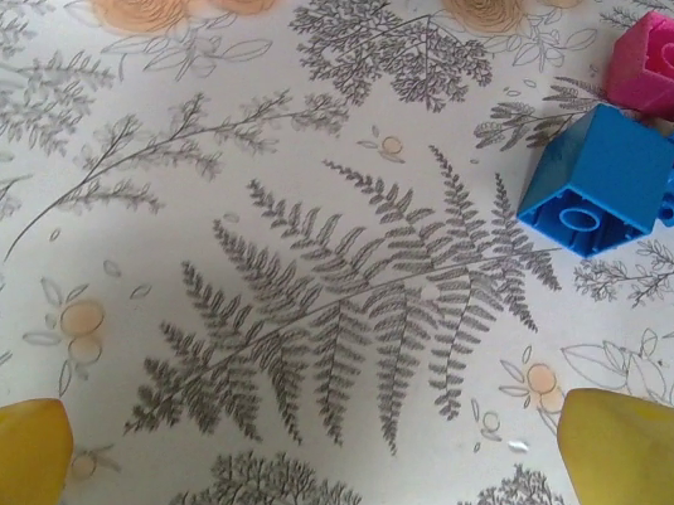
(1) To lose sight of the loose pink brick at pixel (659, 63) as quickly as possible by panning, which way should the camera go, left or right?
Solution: left
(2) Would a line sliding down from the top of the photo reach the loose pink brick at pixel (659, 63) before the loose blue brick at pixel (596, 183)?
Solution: yes
